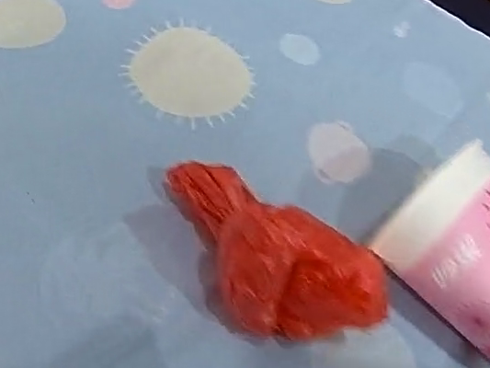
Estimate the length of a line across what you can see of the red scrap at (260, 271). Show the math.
Actual span ≈ 4.4 cm
Edge pixels: (233, 319), (298, 208)
Apparent span = √((298 − 233)² + (319 − 208)²) = 129 px
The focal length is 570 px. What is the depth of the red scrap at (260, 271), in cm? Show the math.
Distance from the camera = focal length × actual span / apparent span = 570 × 4.4 / 129 = 19.4 cm
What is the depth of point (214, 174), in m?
0.217
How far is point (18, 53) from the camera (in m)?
0.264
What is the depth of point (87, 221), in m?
0.221
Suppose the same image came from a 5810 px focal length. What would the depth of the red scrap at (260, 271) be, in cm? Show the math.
Distance from the camera = focal length × actual span / apparent span = 5810 × 4.4 / 129 = 198.2 cm
